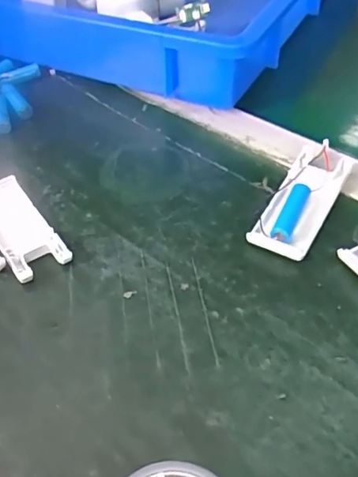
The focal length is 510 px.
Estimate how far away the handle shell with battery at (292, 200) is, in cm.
36.8
